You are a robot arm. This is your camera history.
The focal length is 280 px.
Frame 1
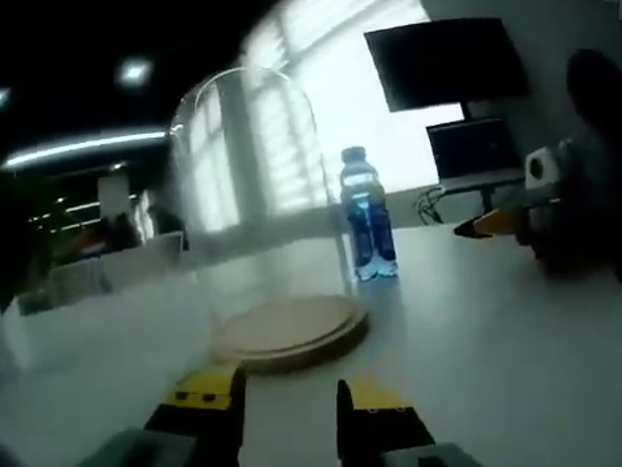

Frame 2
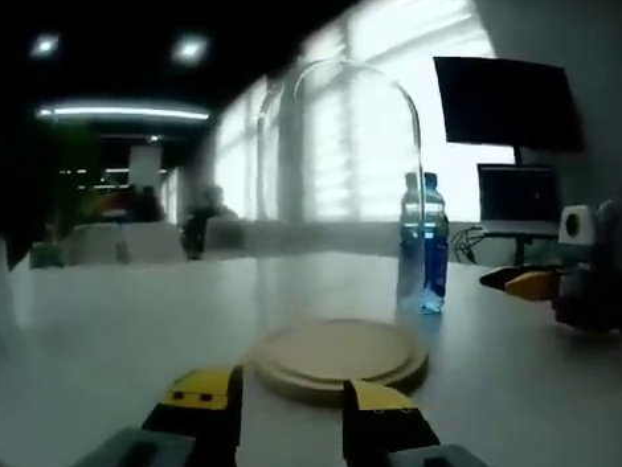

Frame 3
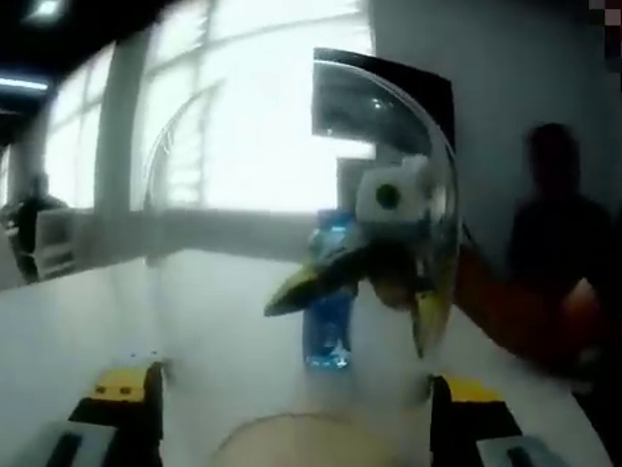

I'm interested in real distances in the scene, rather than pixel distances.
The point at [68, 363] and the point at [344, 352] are 43.8 cm apart.
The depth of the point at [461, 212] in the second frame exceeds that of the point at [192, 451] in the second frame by 134.5 cm.
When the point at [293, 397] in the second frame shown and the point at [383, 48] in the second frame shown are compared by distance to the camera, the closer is the point at [293, 397] in the second frame shown.
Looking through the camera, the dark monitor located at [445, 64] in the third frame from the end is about 92.4 cm away.
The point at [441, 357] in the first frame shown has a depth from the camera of 19.3 cm.
